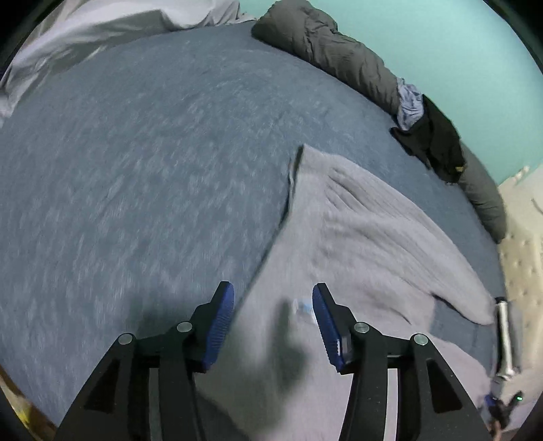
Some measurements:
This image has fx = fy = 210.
The spot at pixel column 112, row 268 is at a depth of 13.9 centimeters.
The spot at pixel column 222, row 86 is at a depth of 30.9 centimeters.
The spot at pixel column 343, row 149 is at a depth of 36.8 centimeters.
The spot at pixel column 115, row 114 is at a depth of 19.6 centimeters.
The spot at pixel column 351, row 338 is at a depth of 7.3 centimeters.
The spot at pixel column 166, row 306 is at a depth of 14.8 centimeters.
Between the spot at pixel column 222, row 86 and the spot at pixel column 112, row 268, the distance is 34.5 centimeters.
The distance from the camera to the spot at pixel column 320, row 360 is 17.3 centimeters.
